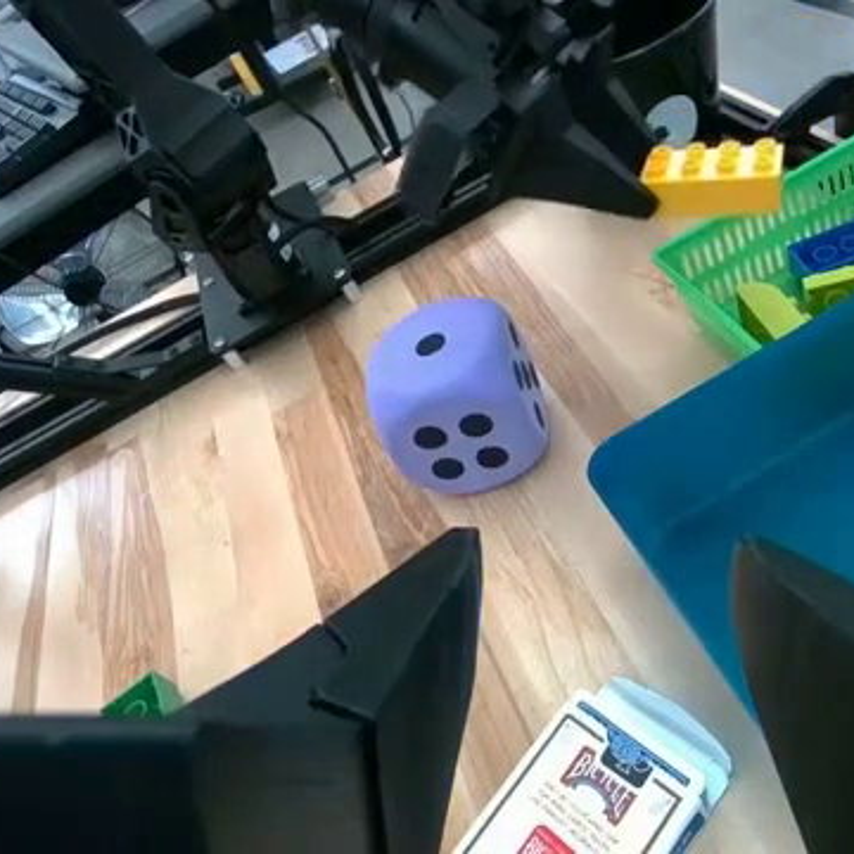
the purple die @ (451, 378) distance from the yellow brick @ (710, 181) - 15cm
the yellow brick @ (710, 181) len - 6cm
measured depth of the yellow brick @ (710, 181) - 35cm
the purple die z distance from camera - 38cm
